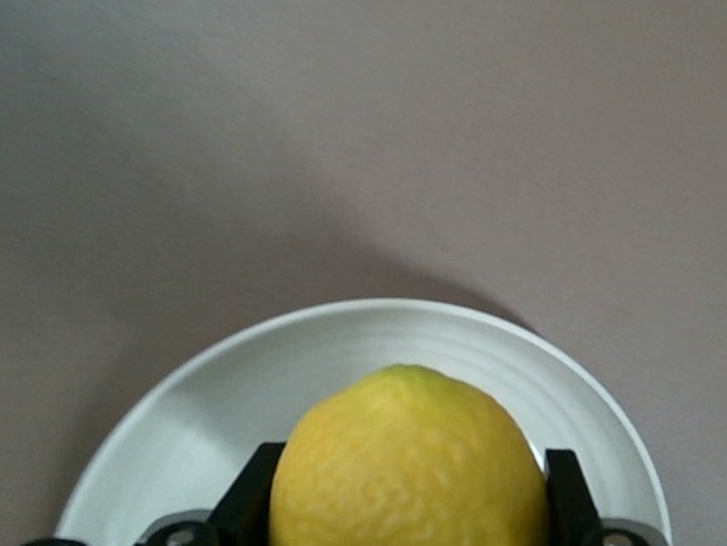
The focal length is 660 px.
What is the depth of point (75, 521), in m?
0.187
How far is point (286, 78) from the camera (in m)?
0.214
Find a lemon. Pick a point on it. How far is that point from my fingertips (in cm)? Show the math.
Where the fingertips would meet: at (417, 496), depth ≈ 16.4 cm
Lemon: at (409, 499), depth ≈ 12.0 cm
Forward = object depth - fingertip depth = 12.0 - 16.4 = -4.4 cm
Right of the fingertips ≈ 0.1 cm
Down from the fingertips ≈ -1.6 cm
Straight-line distance = √(forward² + right² + down²) = √((-4.4)² + 0.1² + (-1.6)²) = 4.7 cm
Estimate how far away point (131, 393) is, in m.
0.211
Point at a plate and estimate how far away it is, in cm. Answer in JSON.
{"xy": [180, 445], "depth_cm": 20.2}
